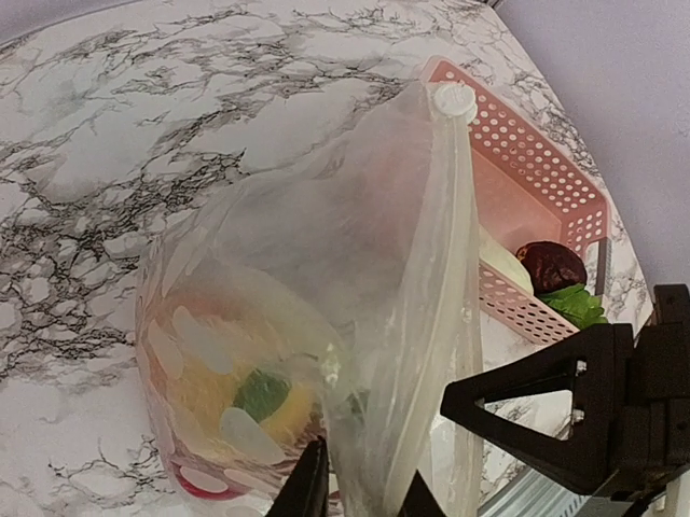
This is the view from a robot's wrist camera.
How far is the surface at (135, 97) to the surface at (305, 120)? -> Straight line: 18.1 cm.
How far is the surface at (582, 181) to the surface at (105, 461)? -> Straight line: 57.1 cm.
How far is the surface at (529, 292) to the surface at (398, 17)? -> Straight line: 43.7 cm.
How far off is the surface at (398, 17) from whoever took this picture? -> Its depth is about 46.2 cm.
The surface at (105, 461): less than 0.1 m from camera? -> nope
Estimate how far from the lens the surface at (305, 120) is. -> The surface at (305, 120) sits about 35.4 cm away.
